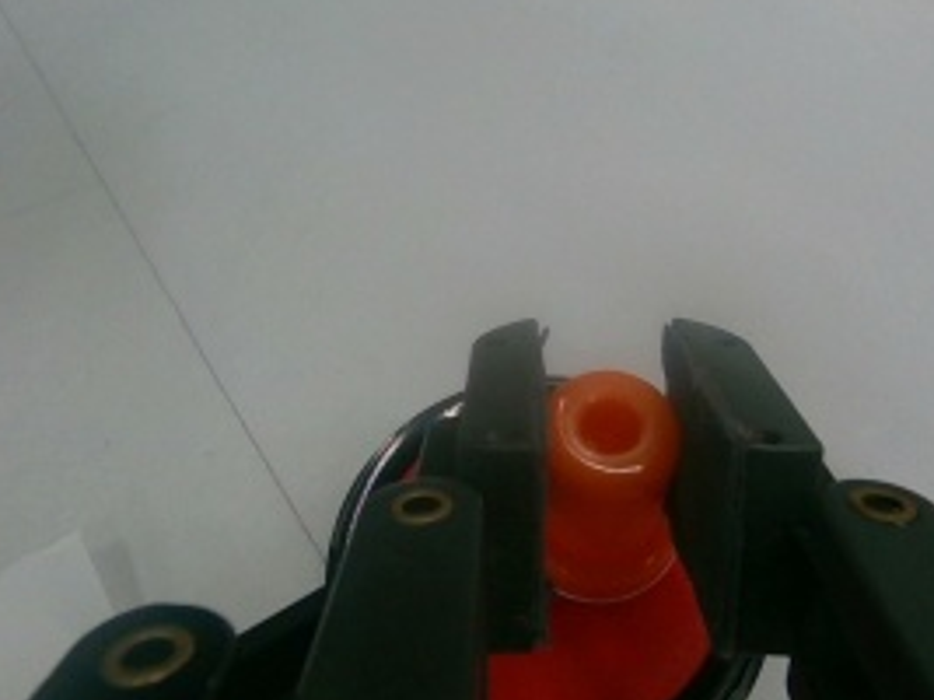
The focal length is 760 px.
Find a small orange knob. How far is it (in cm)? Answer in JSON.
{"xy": [613, 425], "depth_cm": 9.4}
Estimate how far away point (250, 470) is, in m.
0.140
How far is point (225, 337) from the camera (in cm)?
16.1
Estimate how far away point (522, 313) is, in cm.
16.6
